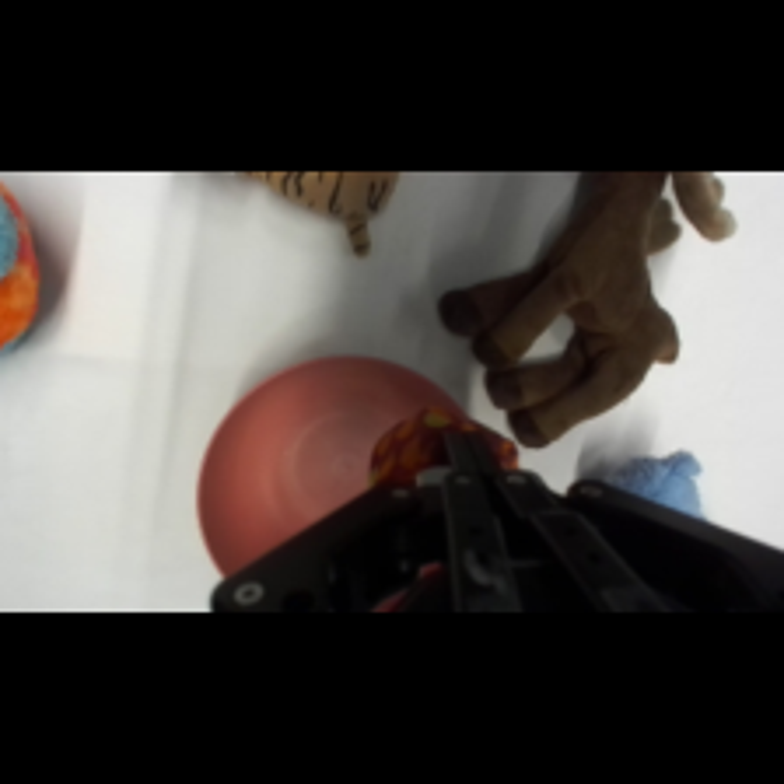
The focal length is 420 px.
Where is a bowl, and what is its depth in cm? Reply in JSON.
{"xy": [299, 474], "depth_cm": 30.9}
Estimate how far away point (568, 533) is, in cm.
8.7
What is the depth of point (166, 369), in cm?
29.4
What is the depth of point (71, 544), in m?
0.311
